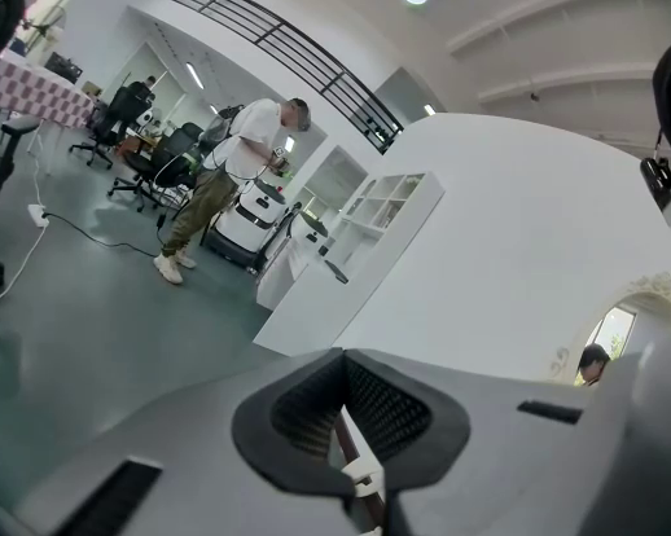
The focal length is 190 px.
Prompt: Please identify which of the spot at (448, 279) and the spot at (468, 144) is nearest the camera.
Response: The spot at (448, 279)

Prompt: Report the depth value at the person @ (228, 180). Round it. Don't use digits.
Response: One hundred twenty-two centimetres

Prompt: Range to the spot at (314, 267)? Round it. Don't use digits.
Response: One hundred thirty-three centimetres

